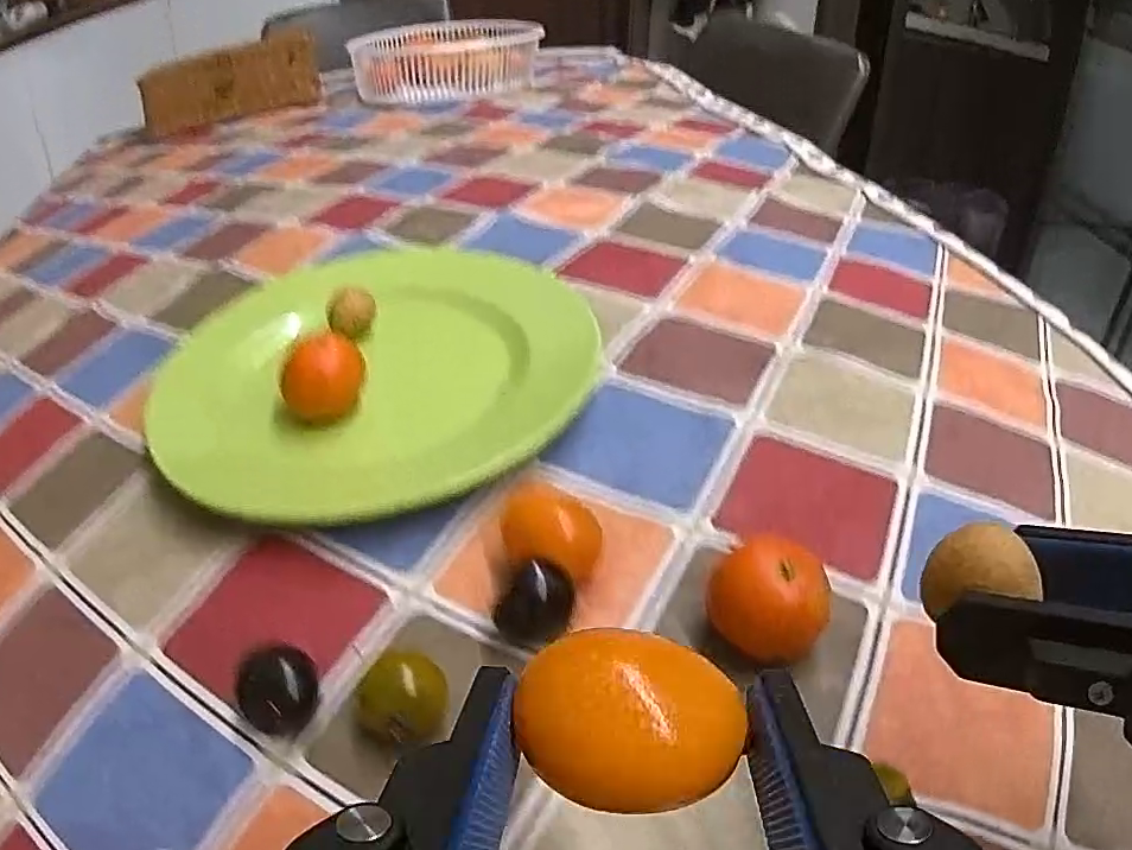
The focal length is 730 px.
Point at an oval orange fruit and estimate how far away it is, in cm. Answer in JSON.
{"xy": [624, 722], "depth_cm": 10.2}
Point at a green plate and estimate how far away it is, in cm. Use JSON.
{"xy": [478, 347], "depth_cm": 34.8}
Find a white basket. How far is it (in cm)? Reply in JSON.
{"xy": [419, 63], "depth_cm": 71.1}
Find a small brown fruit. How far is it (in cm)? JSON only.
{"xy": [980, 556], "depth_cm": 14.5}
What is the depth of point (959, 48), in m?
1.780
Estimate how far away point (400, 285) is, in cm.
37.9
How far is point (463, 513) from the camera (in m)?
0.272
